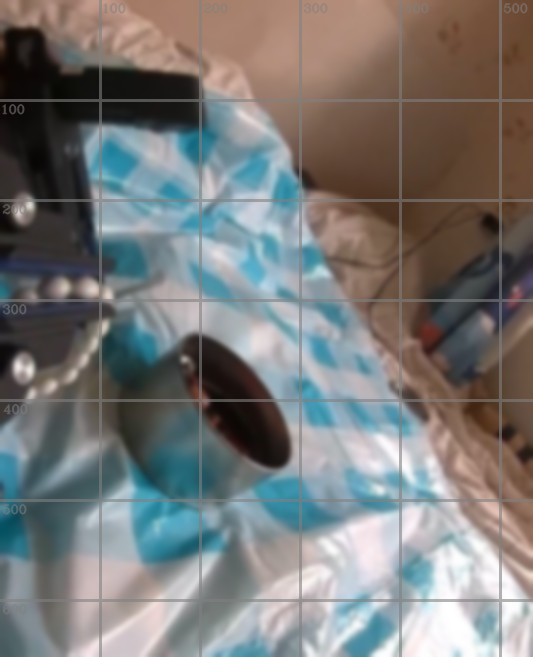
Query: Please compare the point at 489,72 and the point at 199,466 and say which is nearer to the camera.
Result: the point at 199,466
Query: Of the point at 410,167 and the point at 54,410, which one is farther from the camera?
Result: the point at 410,167
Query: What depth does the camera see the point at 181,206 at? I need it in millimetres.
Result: 536 millimetres
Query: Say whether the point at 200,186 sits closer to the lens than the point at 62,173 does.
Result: no
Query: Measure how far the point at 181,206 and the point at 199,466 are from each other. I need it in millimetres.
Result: 425 millimetres
